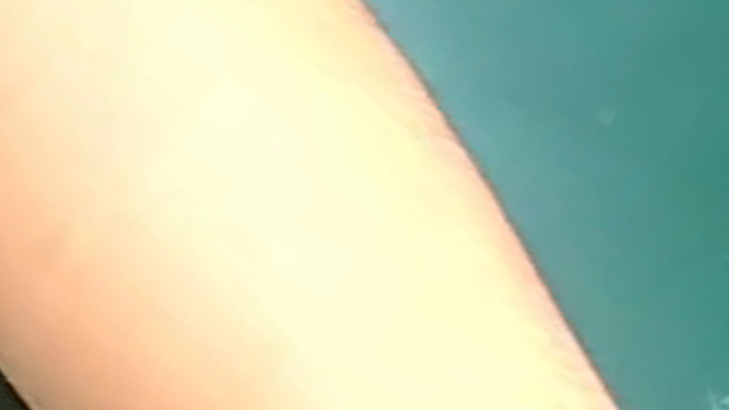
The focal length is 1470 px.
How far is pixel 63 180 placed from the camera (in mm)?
216

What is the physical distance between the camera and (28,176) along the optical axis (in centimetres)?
22.1

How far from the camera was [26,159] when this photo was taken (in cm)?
22.2

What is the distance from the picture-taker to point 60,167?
21.7 centimetres
